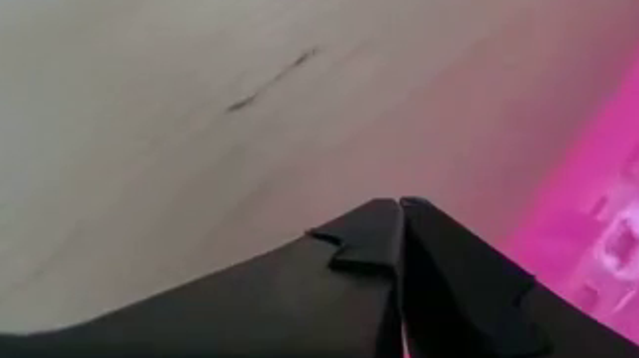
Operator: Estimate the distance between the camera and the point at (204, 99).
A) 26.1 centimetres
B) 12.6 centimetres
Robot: B
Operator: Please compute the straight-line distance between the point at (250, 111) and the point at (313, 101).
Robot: 1.4 centimetres.
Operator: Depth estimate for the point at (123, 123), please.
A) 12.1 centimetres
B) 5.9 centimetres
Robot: A
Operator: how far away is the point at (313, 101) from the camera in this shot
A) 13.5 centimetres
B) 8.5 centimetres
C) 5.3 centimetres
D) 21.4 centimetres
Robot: A
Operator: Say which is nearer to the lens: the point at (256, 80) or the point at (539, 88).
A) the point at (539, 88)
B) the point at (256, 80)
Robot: B
